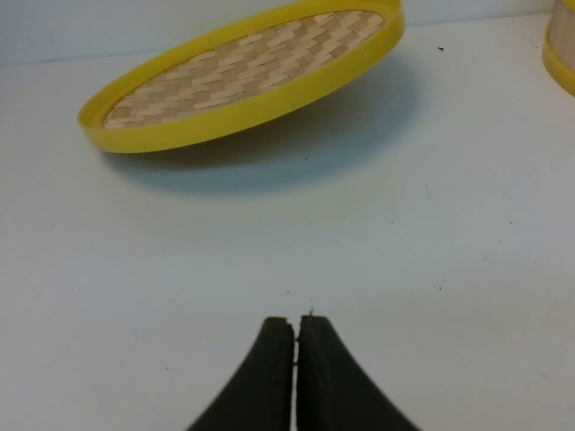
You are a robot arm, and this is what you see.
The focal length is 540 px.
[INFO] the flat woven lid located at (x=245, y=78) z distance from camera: 18.9 in.
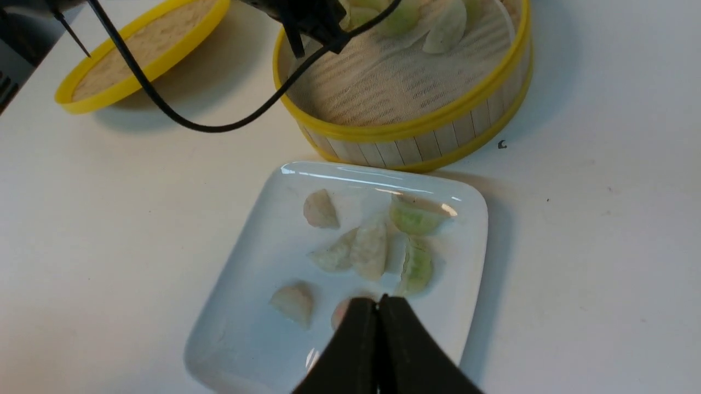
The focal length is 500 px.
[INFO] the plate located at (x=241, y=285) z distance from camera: 19.2 in.
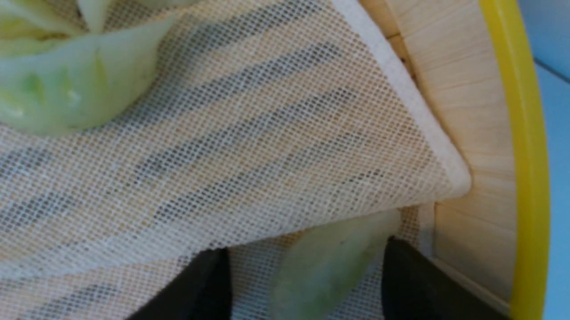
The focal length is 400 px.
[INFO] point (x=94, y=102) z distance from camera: 4.0 in.
